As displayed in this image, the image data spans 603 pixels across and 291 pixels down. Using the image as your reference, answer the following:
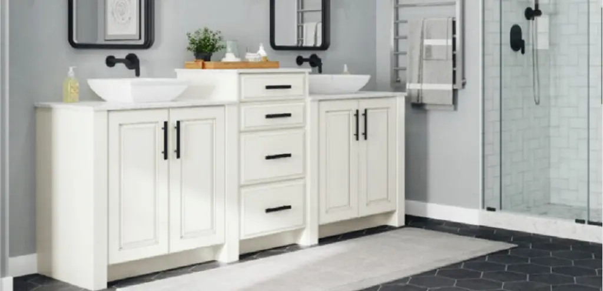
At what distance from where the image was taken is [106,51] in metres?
4.75

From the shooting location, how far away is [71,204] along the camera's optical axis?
4238mm

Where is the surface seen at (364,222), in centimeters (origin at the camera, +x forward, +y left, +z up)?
(574, -40, -49)

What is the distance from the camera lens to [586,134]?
5.32 metres

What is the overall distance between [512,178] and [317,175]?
1348 mm

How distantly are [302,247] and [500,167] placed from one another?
4.84ft

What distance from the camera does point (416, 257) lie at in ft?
16.0

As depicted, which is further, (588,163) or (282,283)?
(588,163)

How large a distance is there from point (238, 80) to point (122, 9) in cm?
72

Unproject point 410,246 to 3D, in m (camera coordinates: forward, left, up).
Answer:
(5.18, -0.62, -0.58)

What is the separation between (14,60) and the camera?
14.3 ft

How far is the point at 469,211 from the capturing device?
19.5ft

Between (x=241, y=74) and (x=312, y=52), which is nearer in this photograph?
(x=241, y=74)

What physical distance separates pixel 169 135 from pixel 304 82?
1.01 m

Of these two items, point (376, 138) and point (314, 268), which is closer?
point (314, 268)

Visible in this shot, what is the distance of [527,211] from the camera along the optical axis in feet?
18.5

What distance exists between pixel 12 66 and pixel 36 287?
3.48 feet

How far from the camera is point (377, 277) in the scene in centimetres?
445

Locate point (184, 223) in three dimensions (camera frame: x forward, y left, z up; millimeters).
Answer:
(4527, 587, -394)

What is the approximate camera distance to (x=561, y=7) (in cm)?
539

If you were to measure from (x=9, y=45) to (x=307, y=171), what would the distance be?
5.97 ft
